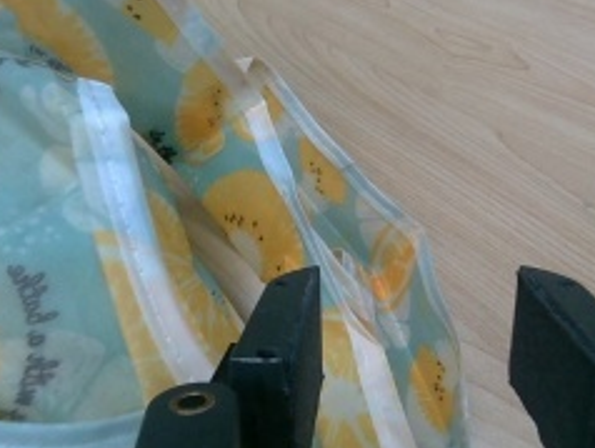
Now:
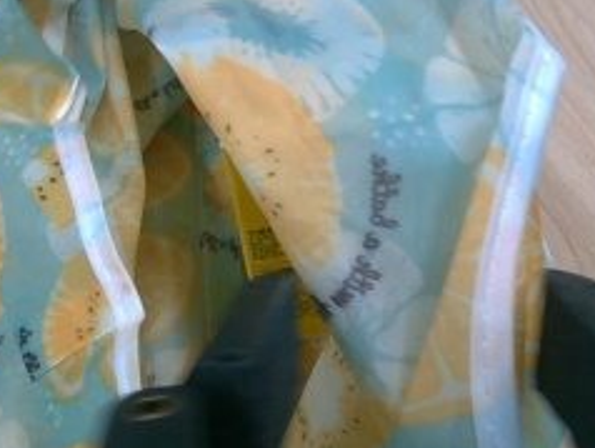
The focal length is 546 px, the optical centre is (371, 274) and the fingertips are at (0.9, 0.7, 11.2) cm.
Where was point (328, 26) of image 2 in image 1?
out of view
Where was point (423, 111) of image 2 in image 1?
[49, 208]
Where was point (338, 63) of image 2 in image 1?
out of view
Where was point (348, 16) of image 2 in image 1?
out of view
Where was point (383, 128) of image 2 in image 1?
[13, 241]
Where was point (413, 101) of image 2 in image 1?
[37, 203]
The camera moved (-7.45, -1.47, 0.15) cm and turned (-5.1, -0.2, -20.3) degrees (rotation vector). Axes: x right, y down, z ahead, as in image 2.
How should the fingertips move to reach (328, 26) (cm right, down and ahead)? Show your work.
Match in image 1: out of view, so can't triangulate
Estimated depth ≈ 12.3 cm
Right of the camera = (x - centre x) · depth / focal length = (328 - 371) · 12.3 / 546 = -1.0 cm
Down from the camera = (y - centre y) · depth / focal length = (26 - 274) · 12.3 / 546 = -5.6 cm
Offset = (right, down, depth) - fingertips = (-1.0, -5.6, 12.3) - (0.9, 0.7, 11.2) = (-1.9, -6.3, 1.1) cm
Between the fingers? no
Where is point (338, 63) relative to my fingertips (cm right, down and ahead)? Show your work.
Match in image 1: out of view, so can't triangulate
Estimated depth ≈ 12.1 cm
Right of the camera = (x - centre x) · depth / focal length = (338 - 371) · 12.1 / 546 = -0.7 cm
Down from the camera = (y - centre y) · depth / focal length = (63 - 274) · 12.1 / 546 = -4.7 cm
Offset = (right, down, depth) - fingertips = (-0.7, -4.7, 12.1) - (0.9, 0.7, 11.2) = (-1.6, -5.4, 0.9) cm
Between the fingers? no
